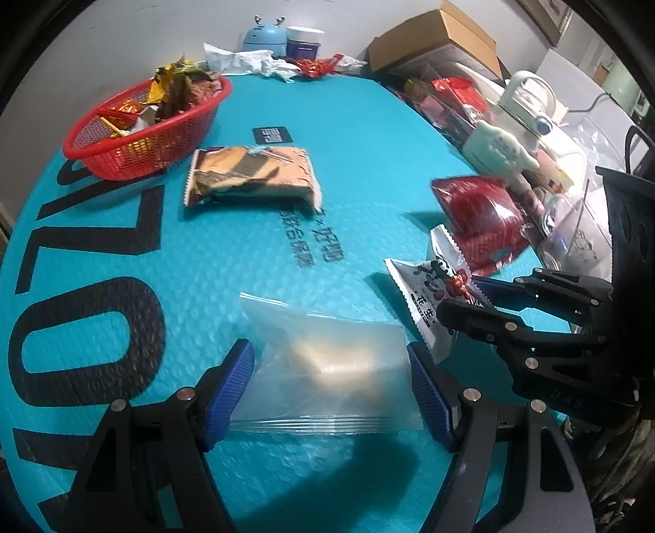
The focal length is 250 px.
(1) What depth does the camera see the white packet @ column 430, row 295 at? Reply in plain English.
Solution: About 148 mm from the camera.
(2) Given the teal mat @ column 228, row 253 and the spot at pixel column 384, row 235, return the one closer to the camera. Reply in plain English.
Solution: The teal mat @ column 228, row 253, by the look of it.
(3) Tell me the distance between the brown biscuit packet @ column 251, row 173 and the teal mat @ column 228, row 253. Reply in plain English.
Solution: 61 mm or so.
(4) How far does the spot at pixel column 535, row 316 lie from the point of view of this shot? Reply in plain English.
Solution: It's 191 mm away.
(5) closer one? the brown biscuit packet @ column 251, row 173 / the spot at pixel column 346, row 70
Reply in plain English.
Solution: The brown biscuit packet @ column 251, row 173, I think.
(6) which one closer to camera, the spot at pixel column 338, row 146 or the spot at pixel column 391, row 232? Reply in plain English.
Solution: The nearer one is the spot at pixel column 391, row 232.
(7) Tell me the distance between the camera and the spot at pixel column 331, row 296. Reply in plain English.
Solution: It's roughly 156 mm from the lens.
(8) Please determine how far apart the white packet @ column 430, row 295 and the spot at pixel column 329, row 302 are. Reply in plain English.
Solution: I get 64 mm.
